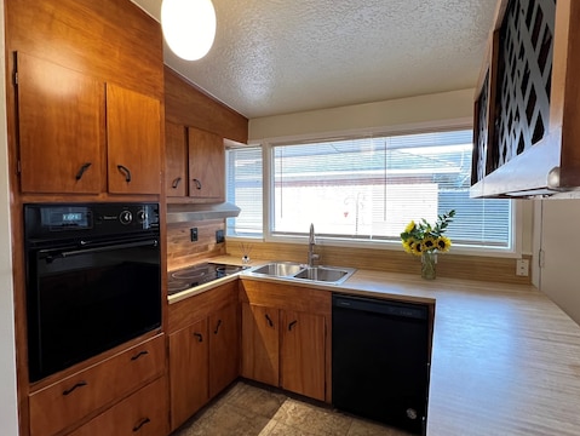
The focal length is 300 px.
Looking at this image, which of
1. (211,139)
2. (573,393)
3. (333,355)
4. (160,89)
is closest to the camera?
(573,393)

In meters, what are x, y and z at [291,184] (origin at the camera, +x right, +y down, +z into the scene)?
(0.01, -0.33, 2.91)

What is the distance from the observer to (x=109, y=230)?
4.89 ft

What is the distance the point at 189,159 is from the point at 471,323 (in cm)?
208

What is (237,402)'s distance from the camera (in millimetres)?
2261

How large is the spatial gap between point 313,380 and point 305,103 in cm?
218

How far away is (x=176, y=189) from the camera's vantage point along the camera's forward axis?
87.0 inches

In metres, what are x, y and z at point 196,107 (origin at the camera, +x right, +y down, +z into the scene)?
(-0.73, -0.88, 2.39)

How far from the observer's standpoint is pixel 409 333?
187cm

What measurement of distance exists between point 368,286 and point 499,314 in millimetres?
746

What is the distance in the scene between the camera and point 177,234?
2.64 metres

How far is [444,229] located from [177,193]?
1.99m

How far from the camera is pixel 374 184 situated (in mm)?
2548

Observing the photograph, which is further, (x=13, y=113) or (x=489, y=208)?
(x=489, y=208)

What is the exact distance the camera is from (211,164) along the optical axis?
8.28 feet

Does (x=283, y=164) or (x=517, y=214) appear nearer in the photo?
(x=517, y=214)

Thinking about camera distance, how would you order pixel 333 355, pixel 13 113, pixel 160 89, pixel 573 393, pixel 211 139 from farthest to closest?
pixel 211 139 → pixel 333 355 → pixel 160 89 → pixel 13 113 → pixel 573 393

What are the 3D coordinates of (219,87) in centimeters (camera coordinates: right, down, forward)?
(-55, -102, 235)

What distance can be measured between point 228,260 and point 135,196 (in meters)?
1.44

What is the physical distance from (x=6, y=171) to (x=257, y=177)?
6.81 feet

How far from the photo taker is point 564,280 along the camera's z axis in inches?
72.0

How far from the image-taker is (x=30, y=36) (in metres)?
1.20
